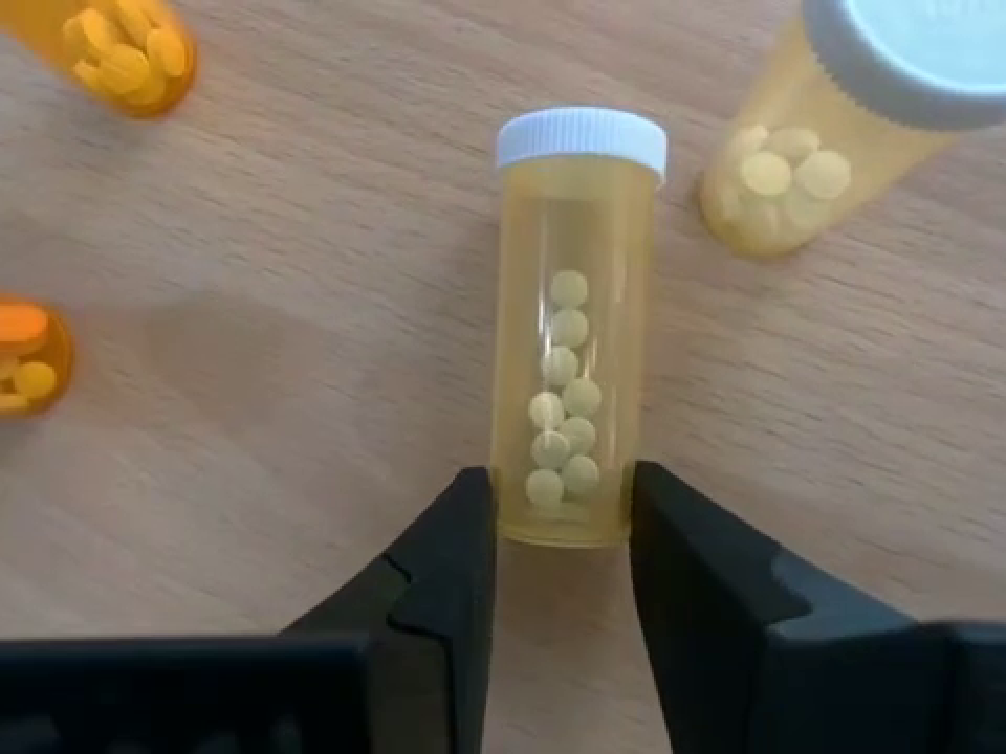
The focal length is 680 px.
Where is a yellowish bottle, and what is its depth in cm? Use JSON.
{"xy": [581, 156], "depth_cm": 9.7}
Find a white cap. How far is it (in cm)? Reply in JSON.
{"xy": [944, 63], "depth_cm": 5.8}
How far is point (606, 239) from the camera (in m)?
0.100
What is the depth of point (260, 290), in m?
0.126
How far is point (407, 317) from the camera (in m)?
0.124
